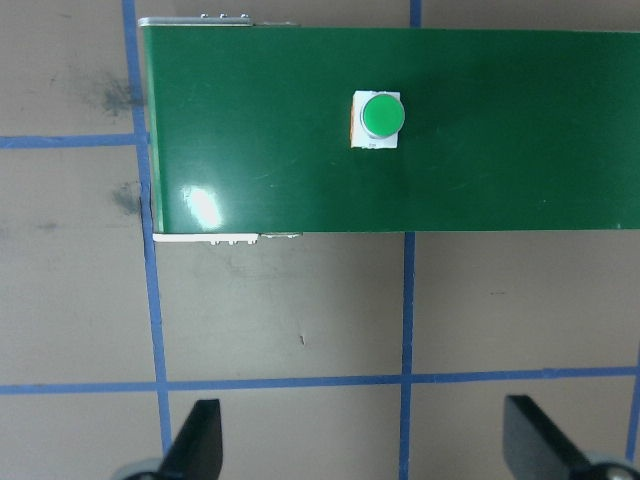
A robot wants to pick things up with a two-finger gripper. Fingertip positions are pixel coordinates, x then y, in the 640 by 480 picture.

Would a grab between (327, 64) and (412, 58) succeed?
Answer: No

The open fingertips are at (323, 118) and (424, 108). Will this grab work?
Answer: Yes

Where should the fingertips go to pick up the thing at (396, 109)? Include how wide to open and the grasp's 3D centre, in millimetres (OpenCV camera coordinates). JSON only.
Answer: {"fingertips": [[337, 120], [411, 121]], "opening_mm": 55, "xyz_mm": [36, -85, 339]}

